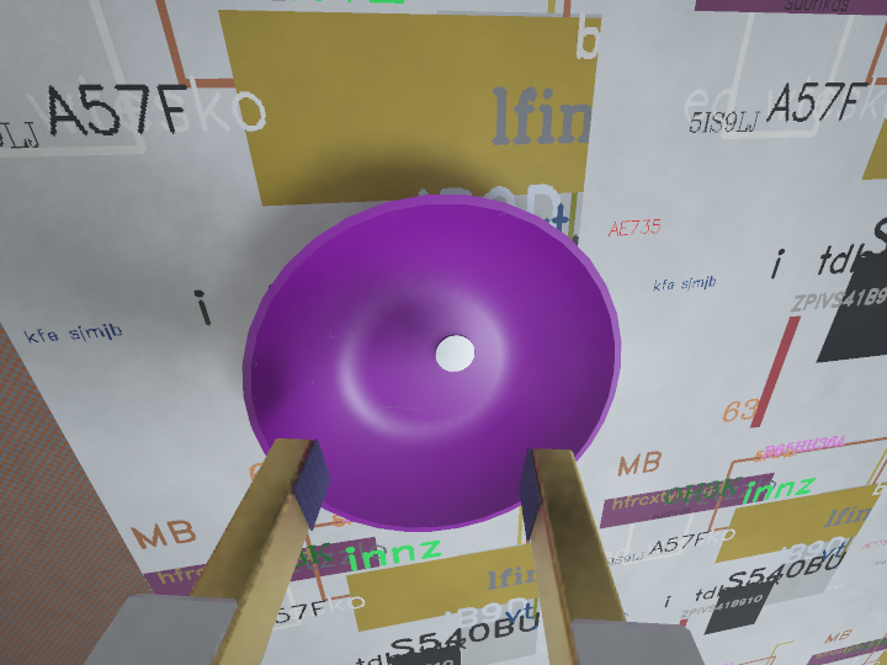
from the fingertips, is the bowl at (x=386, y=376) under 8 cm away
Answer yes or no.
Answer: Yes.
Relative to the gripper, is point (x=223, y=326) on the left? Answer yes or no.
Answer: Yes.
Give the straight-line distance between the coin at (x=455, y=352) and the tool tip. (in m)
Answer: 0.064 m.
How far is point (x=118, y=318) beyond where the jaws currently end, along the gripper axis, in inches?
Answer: 1.9 in.
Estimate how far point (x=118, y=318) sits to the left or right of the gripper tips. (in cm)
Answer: Left 13.5 cm.
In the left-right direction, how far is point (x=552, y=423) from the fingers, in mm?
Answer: Right 61 mm.
